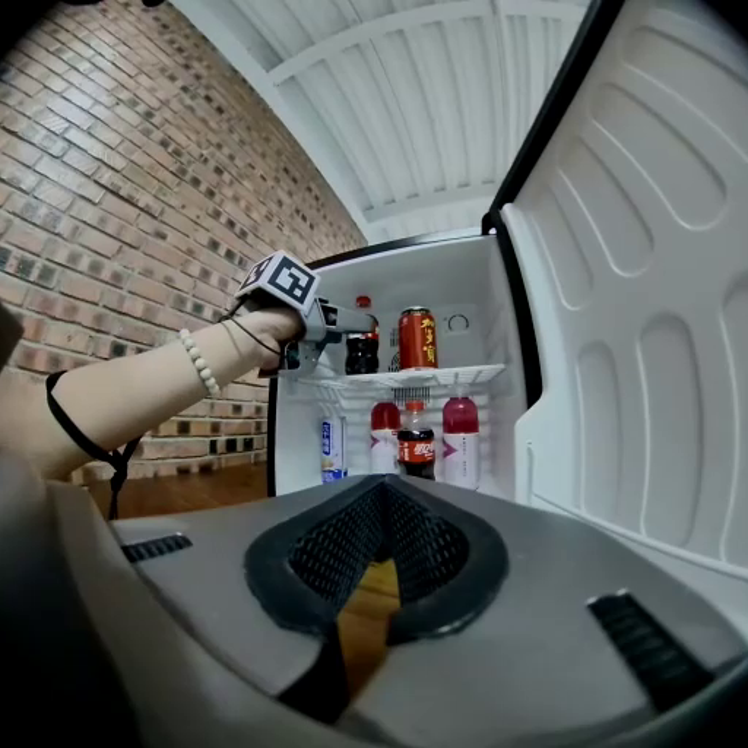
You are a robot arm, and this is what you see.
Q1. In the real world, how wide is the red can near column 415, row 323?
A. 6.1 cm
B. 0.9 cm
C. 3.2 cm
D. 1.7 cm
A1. A.

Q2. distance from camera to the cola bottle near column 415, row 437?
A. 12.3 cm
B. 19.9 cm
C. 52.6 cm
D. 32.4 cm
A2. D.

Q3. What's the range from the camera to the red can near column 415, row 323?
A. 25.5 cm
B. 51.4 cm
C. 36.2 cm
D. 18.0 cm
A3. C.

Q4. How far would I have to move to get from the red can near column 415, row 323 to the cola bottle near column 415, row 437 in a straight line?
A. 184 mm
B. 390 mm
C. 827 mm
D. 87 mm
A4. A.

